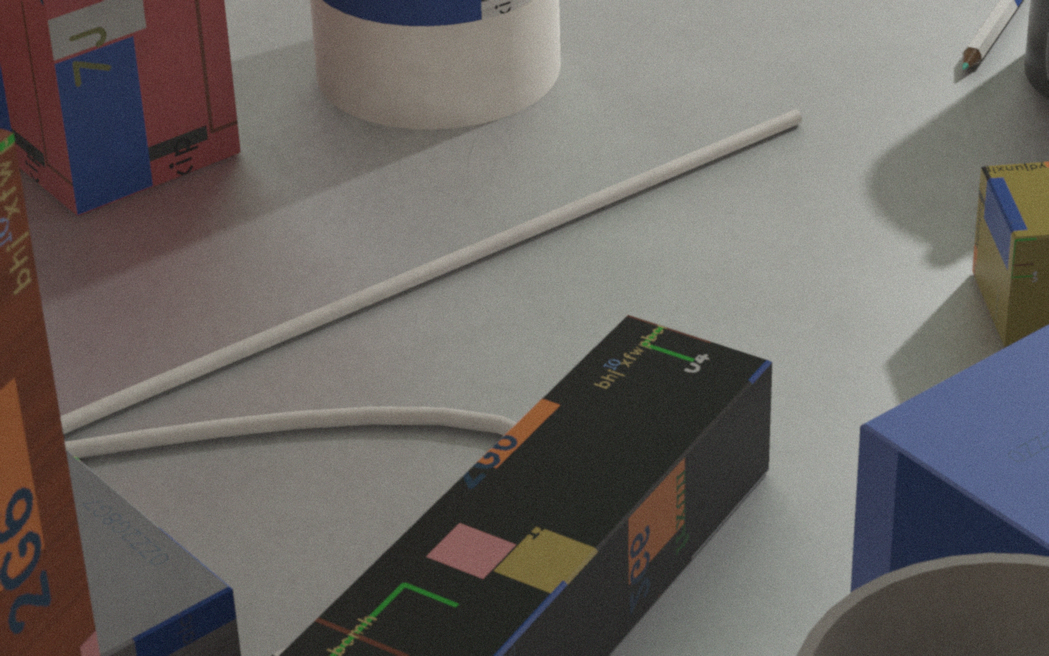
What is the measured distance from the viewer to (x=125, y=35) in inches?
32.18

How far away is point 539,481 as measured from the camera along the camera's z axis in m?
0.65

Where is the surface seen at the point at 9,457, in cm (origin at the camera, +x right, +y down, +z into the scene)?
(-7.9, 2.0, 39.0)

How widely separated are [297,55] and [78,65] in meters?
0.13

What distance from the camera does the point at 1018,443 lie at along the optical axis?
0.61 metres

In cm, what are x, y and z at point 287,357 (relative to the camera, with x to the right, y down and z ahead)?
(-7.2, 0.9, 76.9)

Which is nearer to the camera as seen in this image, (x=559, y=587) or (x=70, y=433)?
(x=559, y=587)

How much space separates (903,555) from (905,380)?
0.14 metres

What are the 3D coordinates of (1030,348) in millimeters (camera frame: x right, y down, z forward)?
(128, 5, 641)

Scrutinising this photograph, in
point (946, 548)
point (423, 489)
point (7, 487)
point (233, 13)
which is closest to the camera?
point (7, 487)

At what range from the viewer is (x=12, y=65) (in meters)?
0.83

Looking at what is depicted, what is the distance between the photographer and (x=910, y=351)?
2.501 feet

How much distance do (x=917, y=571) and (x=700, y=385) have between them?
0.17 m

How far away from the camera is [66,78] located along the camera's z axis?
2.659 feet

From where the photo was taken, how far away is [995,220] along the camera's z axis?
2.496 ft

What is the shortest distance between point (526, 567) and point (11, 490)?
0.814ft

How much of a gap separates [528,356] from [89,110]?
0.563 ft

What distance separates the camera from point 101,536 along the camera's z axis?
628 millimetres

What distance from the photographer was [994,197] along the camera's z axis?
2.493ft

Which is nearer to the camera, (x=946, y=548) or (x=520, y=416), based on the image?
(x=946, y=548)

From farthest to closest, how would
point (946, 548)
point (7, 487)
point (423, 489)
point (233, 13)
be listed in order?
1. point (233, 13)
2. point (423, 489)
3. point (946, 548)
4. point (7, 487)

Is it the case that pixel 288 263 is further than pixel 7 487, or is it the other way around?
pixel 288 263

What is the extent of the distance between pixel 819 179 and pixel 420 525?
0.852 feet
